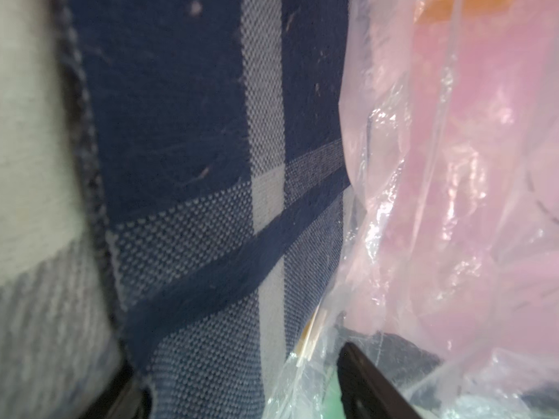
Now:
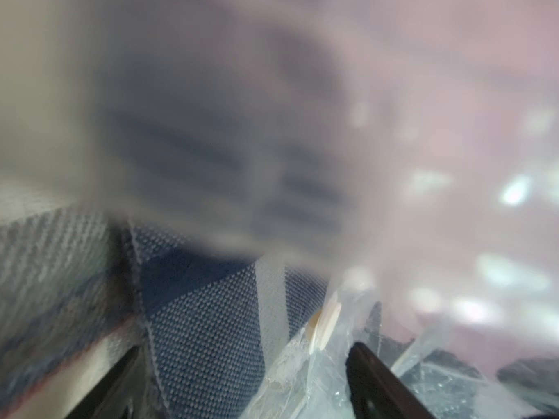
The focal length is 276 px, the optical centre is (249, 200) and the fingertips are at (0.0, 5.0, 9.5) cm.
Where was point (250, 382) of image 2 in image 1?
out of view
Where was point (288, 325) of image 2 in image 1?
[286, 344]
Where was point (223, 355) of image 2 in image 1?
[219, 397]
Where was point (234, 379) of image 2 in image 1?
out of view
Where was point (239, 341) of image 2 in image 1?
[237, 379]
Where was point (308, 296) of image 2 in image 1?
[303, 310]
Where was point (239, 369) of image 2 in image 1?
[238, 411]
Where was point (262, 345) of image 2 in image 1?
[262, 377]
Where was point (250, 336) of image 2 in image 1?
[250, 371]
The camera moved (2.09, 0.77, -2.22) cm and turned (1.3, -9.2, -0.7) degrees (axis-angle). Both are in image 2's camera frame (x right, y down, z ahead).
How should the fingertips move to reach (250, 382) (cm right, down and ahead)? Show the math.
Match in image 1: out of view, so can't triangulate
Estimated depth: about 14.0 cm
Right of the camera: about 0.1 cm
Down from the camera: about 8.7 cm
From the fingertips = (right, down, depth) - fingertips = (0.1, 8.7, 14.0) - (0.0, 5.0, 9.5) = (0.1, 3.7, 4.5) cm
Is that point where the fingertips would close? no
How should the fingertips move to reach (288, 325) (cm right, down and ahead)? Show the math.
Match in image 1: (286, 344)
Lens distortion: small
Without the rotation = (286, 344) rotated by (-1.3, 9.2, 0.7) degrees = (331, 358)
Disparity in x = 331 - 288 = 43 px
Pixels from centre = 331 - 249 = 82 px
Depth = (focal length * move right - pixels from centre * move ahead) / disparity = (276 * 2.09 - 82 * (-2.22)) / 43 = (576.84 - (-182.04)) / 43 = 758.88 / 43 = 17.6 cm
Right of the camera: about 2.5 cm
Down from the camera: about 7.5 cm
From the fingertips = (right, down, depth) - fingertips = (2.5, 7.5, 17.6) - (0.0, 5.0, 9.5) = (2.5, 2.5, 8.1) cm
Is that point where the fingertips would close? no
